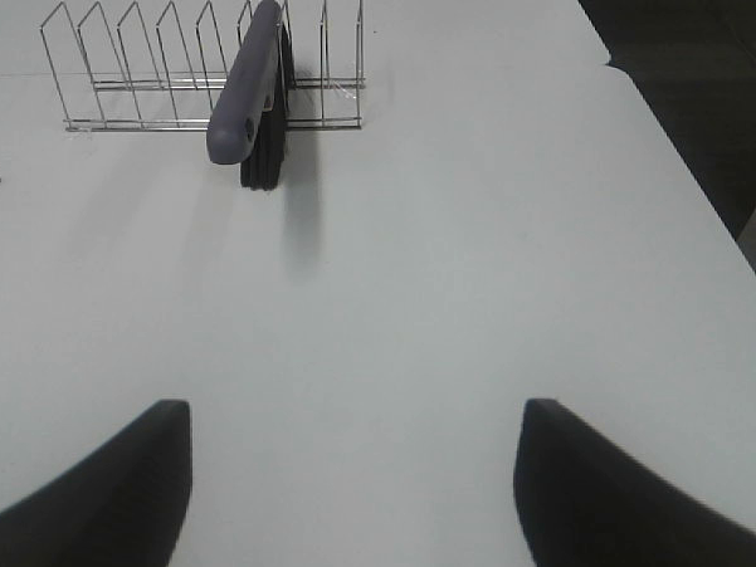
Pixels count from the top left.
The lateral move that lines the hand up with the brush located at (254, 88) is 6.3 centimetres to the left.
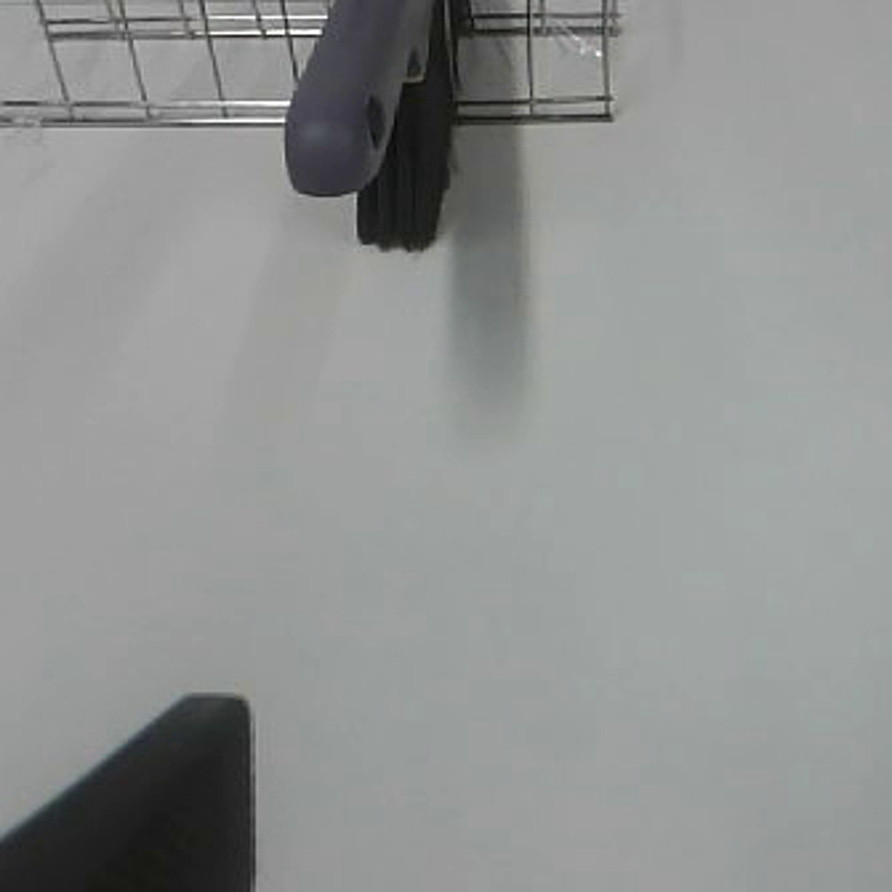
The lateral move that lines the hand up with the brush located at (384, 35) is 6.4 centimetres to the left.
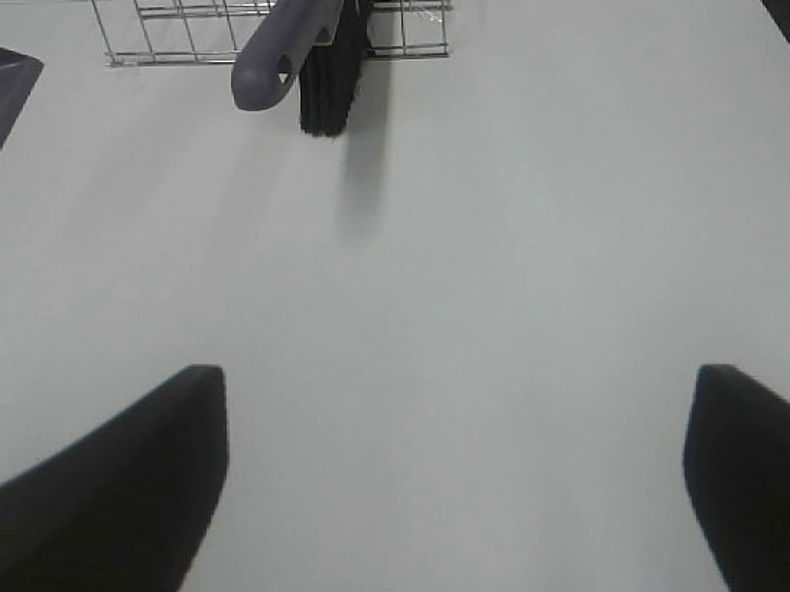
The lateral move that lines the hand up with the brush located at (306, 15) is 8.4 centimetres to the left.
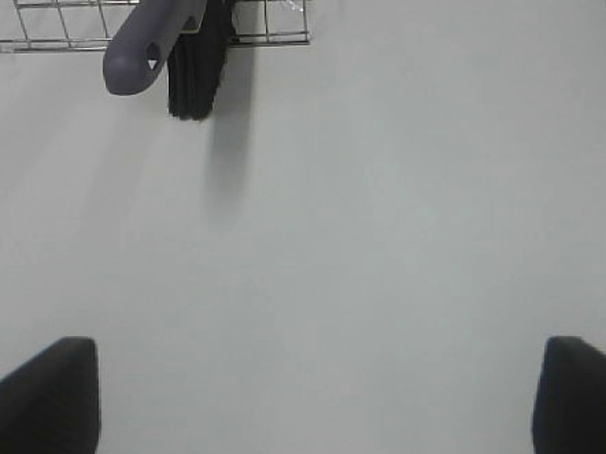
The lateral move that lines the hand up with the brush located at (174, 4) is 8.4 centimetres to the left.
